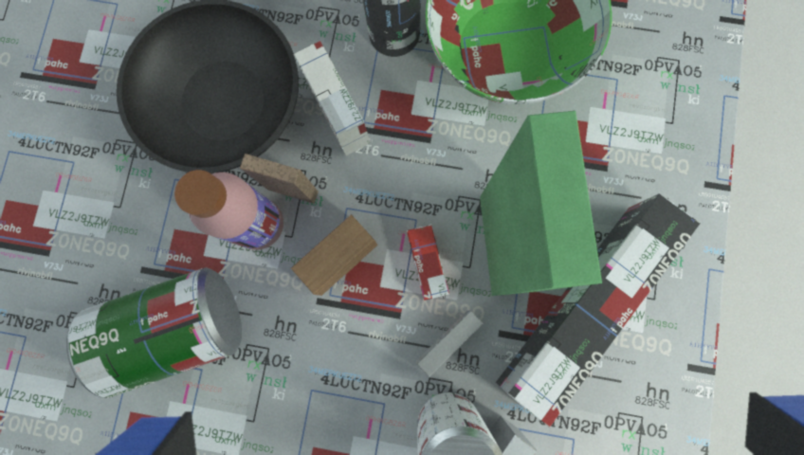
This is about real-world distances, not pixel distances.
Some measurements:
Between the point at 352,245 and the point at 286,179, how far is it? about 8 cm
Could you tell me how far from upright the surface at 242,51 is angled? about 60 degrees
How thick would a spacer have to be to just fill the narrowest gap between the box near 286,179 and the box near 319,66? about 4 cm
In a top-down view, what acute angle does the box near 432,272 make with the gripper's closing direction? about 78 degrees
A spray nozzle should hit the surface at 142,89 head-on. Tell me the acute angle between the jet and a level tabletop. about 44 degrees
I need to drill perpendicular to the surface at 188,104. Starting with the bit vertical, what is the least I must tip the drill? about 0 degrees
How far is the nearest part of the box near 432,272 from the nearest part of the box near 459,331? about 2 cm
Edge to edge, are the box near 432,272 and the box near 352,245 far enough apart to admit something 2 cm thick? yep
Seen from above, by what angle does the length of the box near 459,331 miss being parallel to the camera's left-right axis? about 44 degrees
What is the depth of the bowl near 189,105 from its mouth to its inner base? about 4 cm
